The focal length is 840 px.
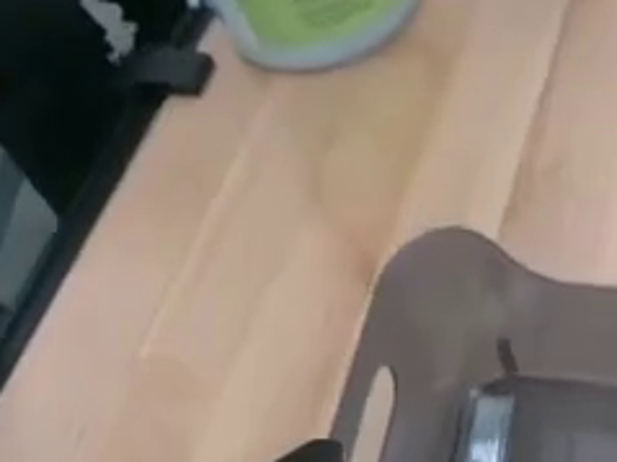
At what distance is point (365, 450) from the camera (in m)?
0.239

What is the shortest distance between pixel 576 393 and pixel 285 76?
0.798ft

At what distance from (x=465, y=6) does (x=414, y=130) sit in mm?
88

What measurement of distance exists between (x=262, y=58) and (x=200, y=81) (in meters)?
0.037

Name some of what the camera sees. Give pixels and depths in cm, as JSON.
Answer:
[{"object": "grey translucent plastic bin", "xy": [419, 287], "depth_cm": 25.7}]

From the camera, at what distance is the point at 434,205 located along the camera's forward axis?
0.371 metres

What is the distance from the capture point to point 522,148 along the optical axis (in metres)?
0.374

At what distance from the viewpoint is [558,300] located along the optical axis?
0.262 m

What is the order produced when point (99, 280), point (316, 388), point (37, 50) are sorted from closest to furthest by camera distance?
point (316, 388) → point (99, 280) → point (37, 50)

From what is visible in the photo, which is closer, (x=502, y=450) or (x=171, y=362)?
(x=502, y=450)

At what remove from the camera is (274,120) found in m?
0.439

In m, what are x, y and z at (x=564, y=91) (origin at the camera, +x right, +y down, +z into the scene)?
(0.120, -0.066, 0.387)

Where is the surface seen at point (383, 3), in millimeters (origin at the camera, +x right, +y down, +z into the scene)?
(39, -112, 433)

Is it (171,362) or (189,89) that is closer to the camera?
(171,362)

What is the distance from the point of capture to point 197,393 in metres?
0.351

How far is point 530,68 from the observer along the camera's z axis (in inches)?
15.90

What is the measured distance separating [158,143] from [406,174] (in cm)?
14.0

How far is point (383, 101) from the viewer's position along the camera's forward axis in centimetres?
42.2
